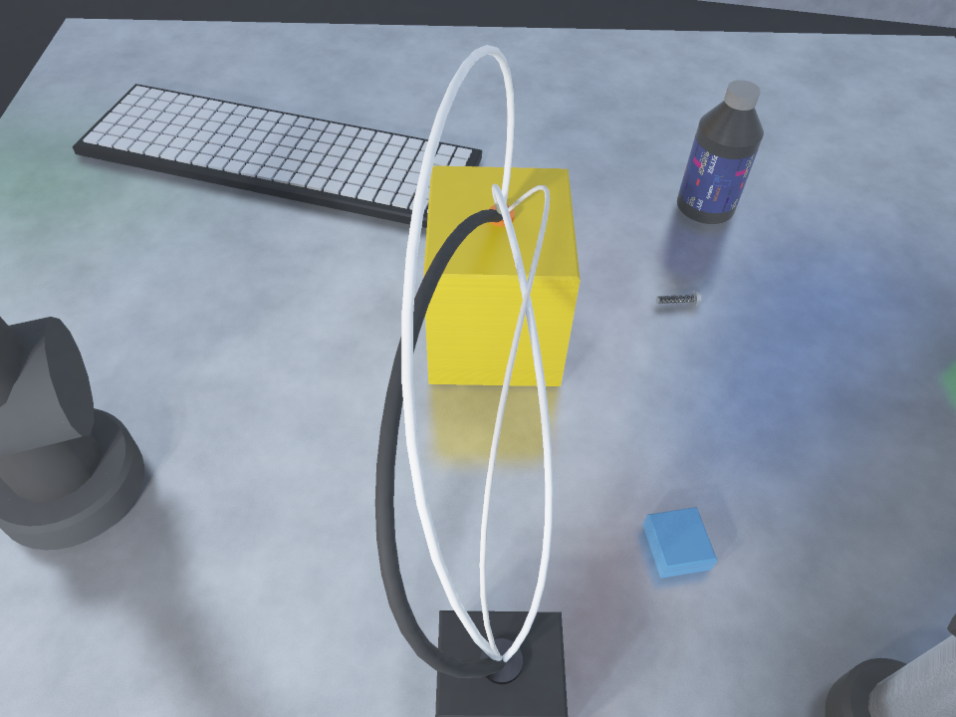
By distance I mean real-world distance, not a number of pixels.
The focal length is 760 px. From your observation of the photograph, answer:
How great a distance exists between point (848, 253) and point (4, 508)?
0.786 m

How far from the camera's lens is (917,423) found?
2.127 ft

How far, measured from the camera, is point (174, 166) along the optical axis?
2.686 feet

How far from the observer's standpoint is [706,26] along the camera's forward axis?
2562 mm

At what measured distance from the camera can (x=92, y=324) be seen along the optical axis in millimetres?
696

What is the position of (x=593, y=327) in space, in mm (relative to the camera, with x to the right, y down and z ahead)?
(107, -29, 708)

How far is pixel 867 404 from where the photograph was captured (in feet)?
2.164

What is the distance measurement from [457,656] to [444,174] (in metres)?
0.372

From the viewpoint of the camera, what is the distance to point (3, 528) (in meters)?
0.538

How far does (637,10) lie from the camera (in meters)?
2.619

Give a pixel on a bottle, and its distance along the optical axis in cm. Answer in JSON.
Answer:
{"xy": [722, 156], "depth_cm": 73.6}

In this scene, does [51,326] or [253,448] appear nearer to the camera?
[51,326]

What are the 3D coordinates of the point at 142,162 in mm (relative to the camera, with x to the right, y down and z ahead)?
(-365, -213, 826)

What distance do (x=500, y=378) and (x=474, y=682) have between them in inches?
10.50

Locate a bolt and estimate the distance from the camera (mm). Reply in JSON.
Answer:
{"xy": [677, 299], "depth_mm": 719}

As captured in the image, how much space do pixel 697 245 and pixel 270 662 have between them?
555 millimetres

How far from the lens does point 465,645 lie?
18.44 inches

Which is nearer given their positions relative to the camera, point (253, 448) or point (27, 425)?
point (27, 425)
